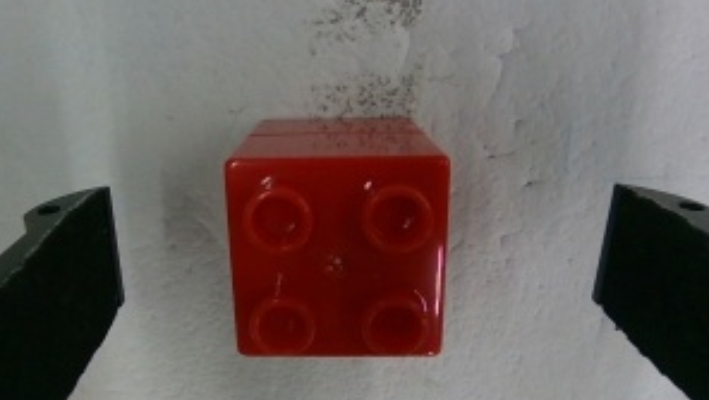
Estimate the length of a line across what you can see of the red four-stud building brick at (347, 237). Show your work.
Real span ≈ 3.1 cm
Edge pixels: (228, 237), (446, 237)
Span in pixels = 446 - 228 = 218 px
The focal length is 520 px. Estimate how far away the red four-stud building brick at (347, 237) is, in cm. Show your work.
Depth = focal length · real span / span in pixels = 520 · 3.1 / 218 = 7.4 cm
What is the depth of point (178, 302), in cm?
12.5
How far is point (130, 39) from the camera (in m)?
0.109
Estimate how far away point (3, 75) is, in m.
0.112
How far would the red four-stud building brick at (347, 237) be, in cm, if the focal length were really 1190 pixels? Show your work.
Depth = focal length · real span / span in pixels = 1190 · 3.1 / 218 = 16.9 cm
